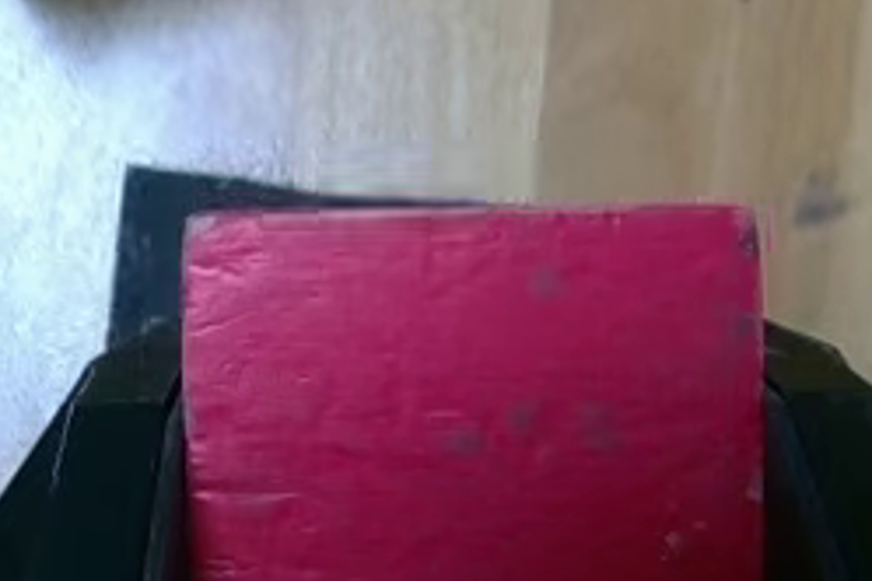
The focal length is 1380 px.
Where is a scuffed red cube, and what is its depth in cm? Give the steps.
Pixel: (474, 491)
Edges: (187, 493), (761, 493)
Size in the image = 761 - 187 = 574 px
True size ≈ 4.0 cm
Depth = focal length * true size / size in the image = 1380 * 4.0 / 574 = 9.6 cm
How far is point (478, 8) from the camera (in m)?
0.165
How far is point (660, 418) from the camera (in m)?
0.094
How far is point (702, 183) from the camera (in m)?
0.163
